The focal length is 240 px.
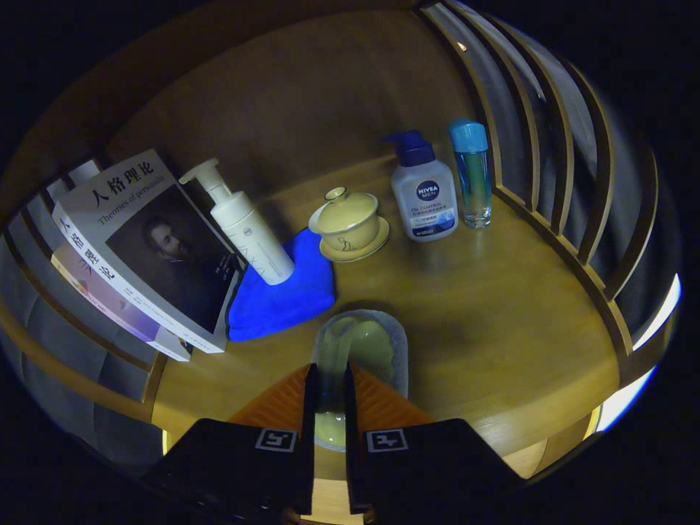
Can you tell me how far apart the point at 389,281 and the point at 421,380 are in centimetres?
12.1

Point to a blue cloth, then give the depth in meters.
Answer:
[279, 292], 0.257 meters

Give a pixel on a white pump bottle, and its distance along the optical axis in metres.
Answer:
(243,226), 0.229 metres

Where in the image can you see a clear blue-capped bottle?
(473, 175)

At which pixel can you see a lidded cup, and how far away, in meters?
(346, 219), 0.245 meters

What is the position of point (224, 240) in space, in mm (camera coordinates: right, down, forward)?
(-186, -39, 321)

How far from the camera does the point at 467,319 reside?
184mm

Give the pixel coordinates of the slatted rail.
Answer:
(82, 321)

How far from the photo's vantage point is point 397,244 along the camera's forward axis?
0.930ft

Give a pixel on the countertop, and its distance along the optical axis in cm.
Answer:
(505, 321), 16.8 cm

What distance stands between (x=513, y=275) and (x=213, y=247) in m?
0.36

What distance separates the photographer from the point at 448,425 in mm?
60

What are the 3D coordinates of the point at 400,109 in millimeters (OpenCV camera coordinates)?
(65, -216, 229)

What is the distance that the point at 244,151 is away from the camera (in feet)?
0.85

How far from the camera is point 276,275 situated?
10.65 inches

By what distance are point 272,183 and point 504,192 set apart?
315mm

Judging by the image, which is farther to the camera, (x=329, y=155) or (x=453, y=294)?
(x=329, y=155)

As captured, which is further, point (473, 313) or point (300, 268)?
point (300, 268)

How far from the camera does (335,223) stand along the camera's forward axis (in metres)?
0.25

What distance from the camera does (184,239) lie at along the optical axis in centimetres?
24.0

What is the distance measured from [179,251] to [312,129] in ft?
0.76

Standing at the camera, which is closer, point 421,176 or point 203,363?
point 421,176

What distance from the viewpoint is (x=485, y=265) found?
0.22 metres
